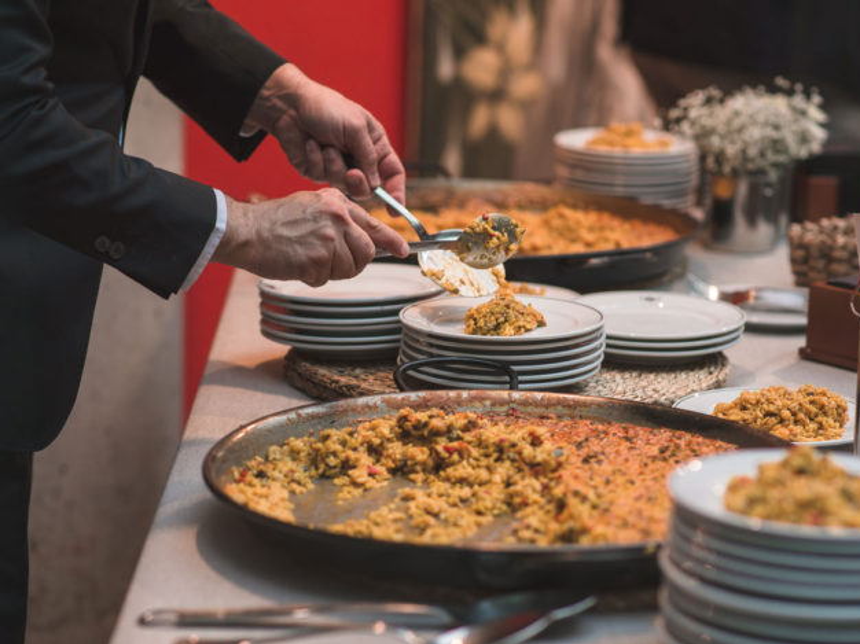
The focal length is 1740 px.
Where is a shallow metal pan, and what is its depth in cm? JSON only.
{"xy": [459, 555], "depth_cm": 115.6}
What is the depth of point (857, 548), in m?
1.022
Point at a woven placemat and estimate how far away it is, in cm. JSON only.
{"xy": [601, 382], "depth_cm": 169.6}
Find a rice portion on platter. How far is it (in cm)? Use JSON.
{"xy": [481, 475], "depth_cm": 134.8}
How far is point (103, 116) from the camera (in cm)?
162.0
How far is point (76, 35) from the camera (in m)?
1.568
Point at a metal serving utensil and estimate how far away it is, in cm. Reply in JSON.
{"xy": [357, 614], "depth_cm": 112.4}
